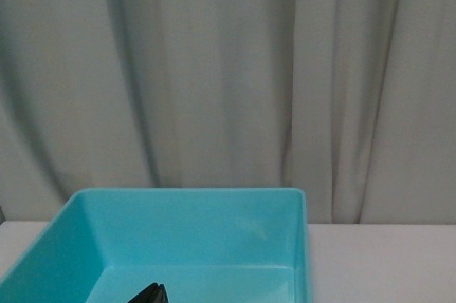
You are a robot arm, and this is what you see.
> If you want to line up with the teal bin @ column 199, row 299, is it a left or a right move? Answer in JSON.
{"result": "left"}
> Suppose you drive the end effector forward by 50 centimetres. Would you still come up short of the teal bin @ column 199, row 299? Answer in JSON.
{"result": false}
